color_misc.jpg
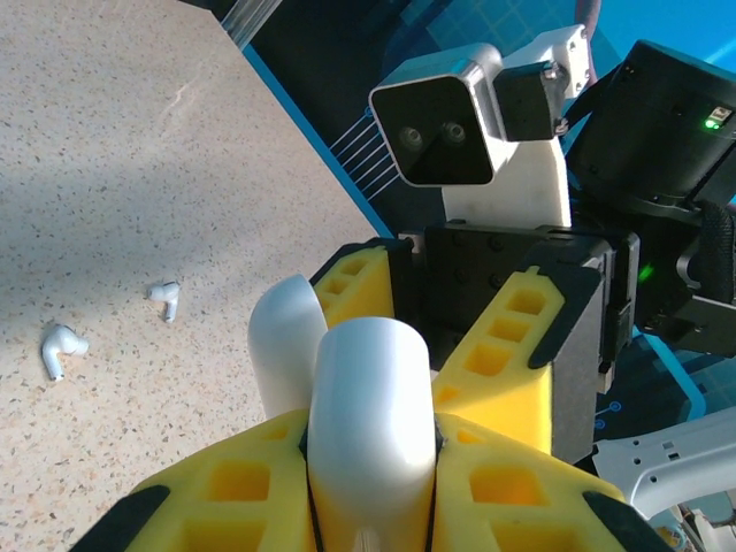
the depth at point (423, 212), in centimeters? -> 74.6 cm.
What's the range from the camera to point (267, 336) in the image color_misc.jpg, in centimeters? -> 9.6 cm.
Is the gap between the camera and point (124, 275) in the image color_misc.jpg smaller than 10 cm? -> No.
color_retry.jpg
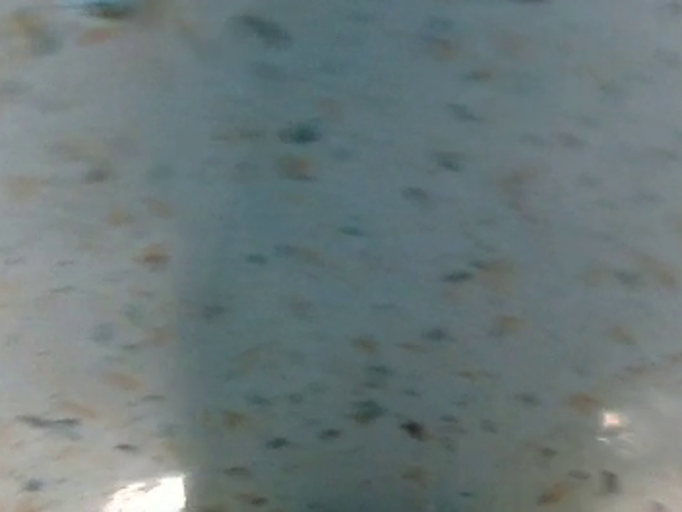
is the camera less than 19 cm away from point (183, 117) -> Yes.
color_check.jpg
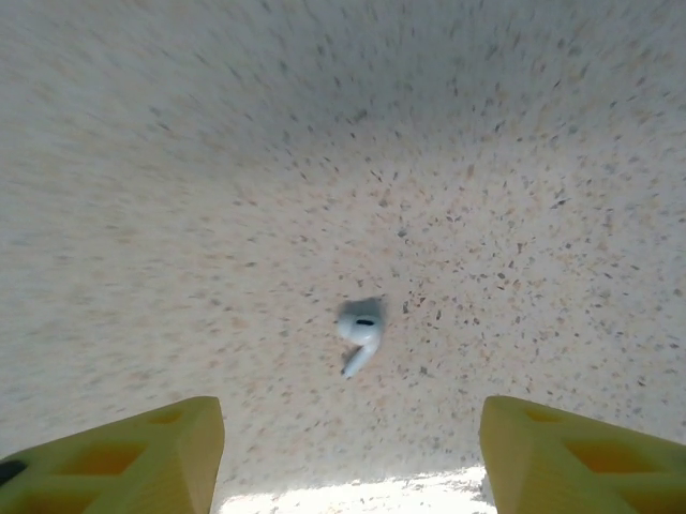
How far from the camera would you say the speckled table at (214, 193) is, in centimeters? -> 21.7 cm.
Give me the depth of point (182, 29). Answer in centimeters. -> 21.6 cm.
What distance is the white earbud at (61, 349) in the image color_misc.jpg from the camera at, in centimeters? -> 26.5 cm.
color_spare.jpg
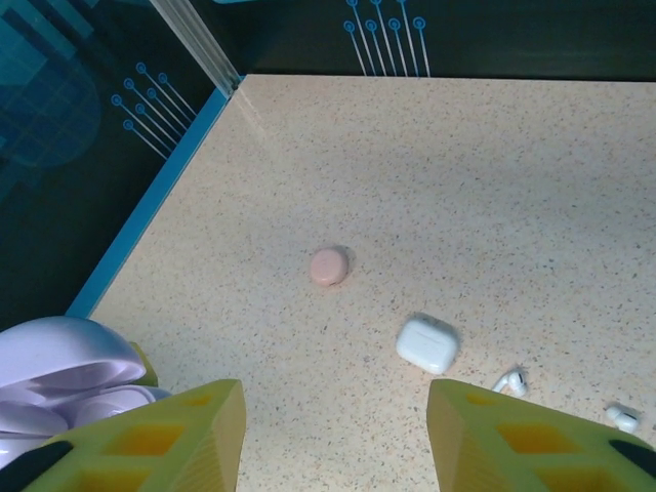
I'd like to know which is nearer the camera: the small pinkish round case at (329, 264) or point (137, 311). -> The small pinkish round case at (329, 264).
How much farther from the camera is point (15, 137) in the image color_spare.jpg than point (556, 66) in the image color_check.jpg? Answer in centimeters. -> 37.7 cm.
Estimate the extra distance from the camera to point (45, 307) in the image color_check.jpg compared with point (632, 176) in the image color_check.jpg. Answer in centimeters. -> 4.5 cm.
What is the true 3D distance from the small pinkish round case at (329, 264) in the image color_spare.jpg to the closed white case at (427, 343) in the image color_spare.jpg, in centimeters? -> 15.3 cm.
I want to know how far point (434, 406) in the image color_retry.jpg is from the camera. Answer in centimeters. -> 8.5 cm.
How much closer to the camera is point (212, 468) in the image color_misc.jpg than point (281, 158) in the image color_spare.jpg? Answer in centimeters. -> 57.3 cm.
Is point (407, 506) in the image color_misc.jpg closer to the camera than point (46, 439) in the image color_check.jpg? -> Yes.
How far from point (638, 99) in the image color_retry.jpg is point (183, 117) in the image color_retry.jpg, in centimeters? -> 4.5 cm.
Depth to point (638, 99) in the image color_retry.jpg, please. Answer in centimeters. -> 7.4 cm.
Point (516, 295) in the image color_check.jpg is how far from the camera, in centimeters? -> 19.8 cm.
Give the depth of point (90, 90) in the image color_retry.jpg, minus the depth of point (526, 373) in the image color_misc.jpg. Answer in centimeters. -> -2.9 cm.
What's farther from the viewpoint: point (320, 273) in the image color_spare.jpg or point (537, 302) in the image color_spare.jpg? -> Point (320, 273) in the image color_spare.jpg.
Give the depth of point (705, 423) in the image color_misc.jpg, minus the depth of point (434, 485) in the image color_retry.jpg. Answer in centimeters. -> 30.6 cm.
